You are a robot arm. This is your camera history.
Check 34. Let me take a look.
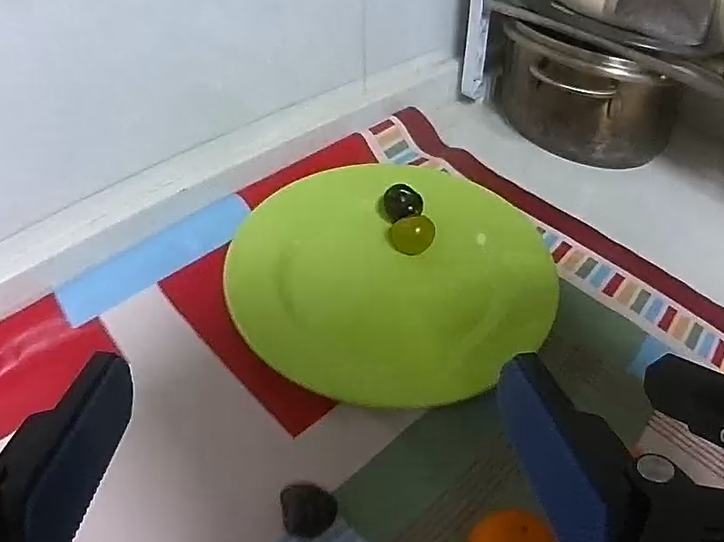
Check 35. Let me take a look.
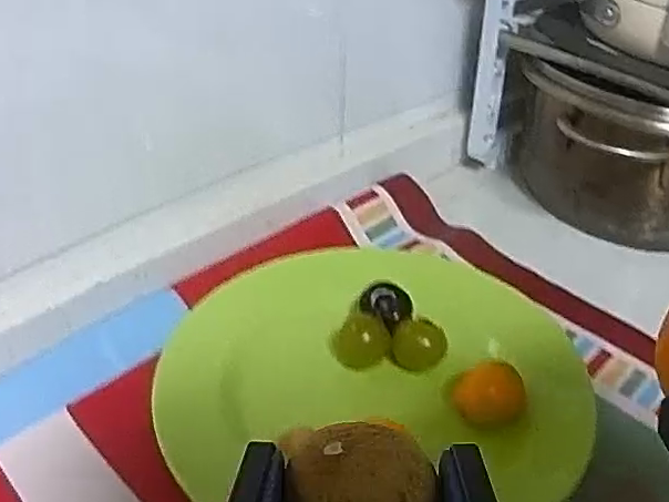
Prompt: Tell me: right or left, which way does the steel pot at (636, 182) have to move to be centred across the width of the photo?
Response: left

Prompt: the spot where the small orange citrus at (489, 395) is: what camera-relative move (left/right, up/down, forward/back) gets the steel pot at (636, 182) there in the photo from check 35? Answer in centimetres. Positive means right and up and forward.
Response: (-13.0, -12.5, -12.0)

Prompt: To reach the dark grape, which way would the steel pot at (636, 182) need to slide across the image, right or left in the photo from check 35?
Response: left

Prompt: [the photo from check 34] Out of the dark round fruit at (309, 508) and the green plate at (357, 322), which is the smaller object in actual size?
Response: dark round fruit

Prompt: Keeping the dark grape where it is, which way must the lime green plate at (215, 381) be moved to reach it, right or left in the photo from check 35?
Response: right

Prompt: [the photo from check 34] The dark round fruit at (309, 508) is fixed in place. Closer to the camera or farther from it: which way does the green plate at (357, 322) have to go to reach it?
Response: closer

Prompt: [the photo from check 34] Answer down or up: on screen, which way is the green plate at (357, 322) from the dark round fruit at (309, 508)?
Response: up

